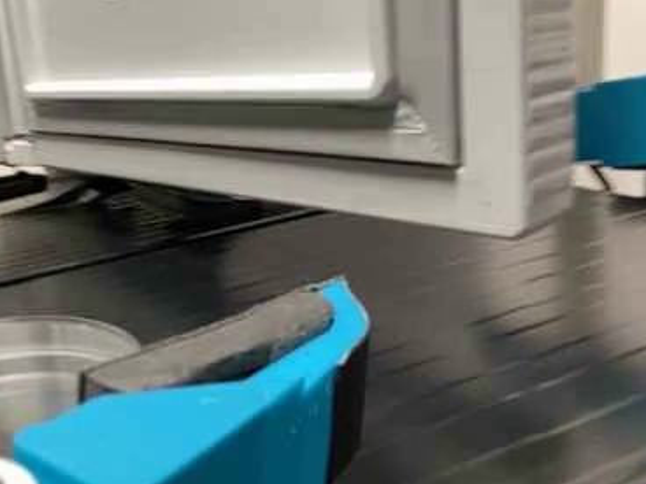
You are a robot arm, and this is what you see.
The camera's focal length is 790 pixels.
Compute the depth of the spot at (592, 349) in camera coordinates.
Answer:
24.5 cm
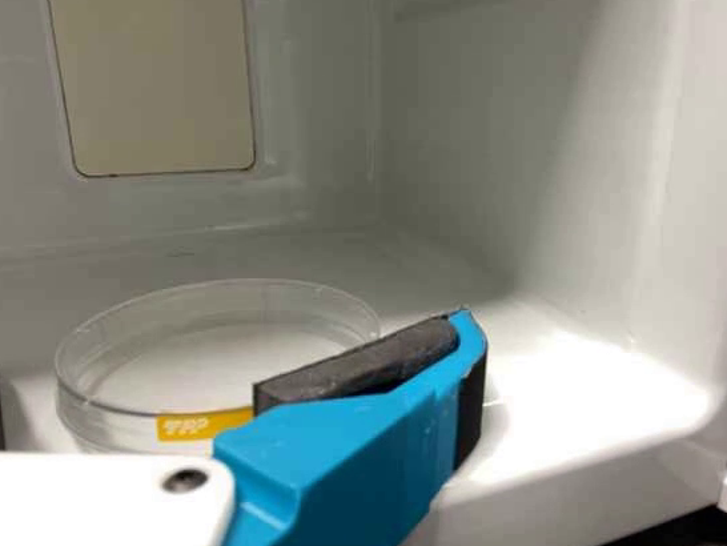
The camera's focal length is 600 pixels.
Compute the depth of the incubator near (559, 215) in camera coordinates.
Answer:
22.3 cm
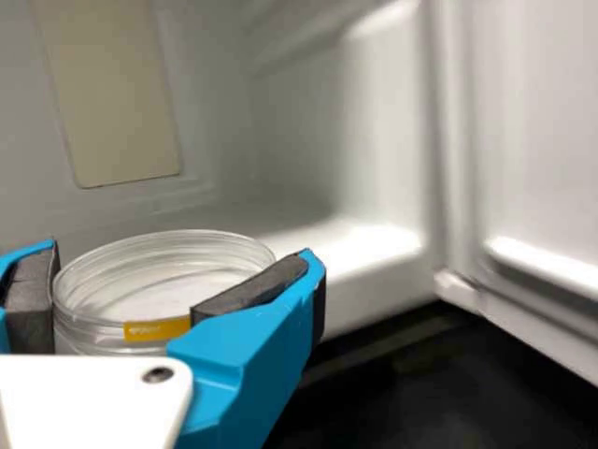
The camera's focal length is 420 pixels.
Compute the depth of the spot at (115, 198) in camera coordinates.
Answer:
41.6 cm
